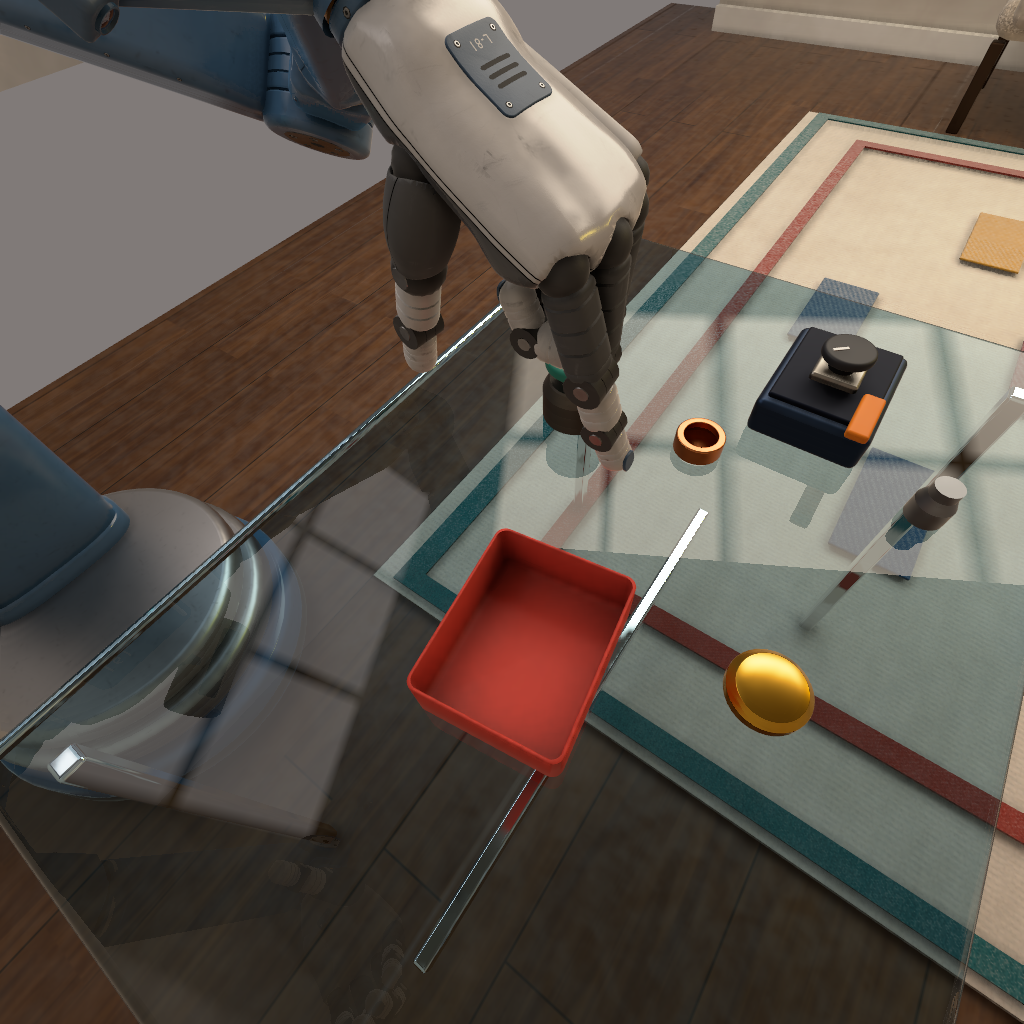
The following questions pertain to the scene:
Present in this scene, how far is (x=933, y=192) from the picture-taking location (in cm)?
220.4

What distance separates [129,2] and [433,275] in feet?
0.49

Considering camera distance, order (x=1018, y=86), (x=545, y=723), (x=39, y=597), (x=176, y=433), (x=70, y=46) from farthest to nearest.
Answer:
(x=1018, y=86)
(x=176, y=433)
(x=39, y=597)
(x=70, y=46)
(x=545, y=723)

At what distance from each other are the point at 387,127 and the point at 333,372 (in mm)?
1683

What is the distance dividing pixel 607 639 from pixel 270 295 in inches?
82.93

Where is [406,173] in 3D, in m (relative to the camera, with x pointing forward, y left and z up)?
(0.245, 0.047, 0.151)

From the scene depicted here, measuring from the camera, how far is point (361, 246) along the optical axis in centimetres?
224.6

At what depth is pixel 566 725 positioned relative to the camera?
1.441 ft

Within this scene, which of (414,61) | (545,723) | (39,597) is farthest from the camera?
(39,597)

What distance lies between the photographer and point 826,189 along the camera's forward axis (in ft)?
7.33

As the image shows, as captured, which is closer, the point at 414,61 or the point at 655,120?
the point at 414,61

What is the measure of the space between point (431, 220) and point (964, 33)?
14.172 feet

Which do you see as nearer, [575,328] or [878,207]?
[575,328]

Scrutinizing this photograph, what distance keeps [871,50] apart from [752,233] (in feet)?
7.21

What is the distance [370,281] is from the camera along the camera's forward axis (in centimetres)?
209.8

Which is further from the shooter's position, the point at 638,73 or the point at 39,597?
the point at 638,73

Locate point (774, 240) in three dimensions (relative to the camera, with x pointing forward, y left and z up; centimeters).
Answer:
(207.1, -99.1, 102.5)

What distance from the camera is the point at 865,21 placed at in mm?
3095

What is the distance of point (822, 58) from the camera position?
10.277ft

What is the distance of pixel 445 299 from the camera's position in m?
2.00

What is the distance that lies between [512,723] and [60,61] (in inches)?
220.04

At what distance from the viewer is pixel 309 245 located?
2.27 metres

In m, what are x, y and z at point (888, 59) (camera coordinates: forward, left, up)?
(3.069, -2.106, 2.531)
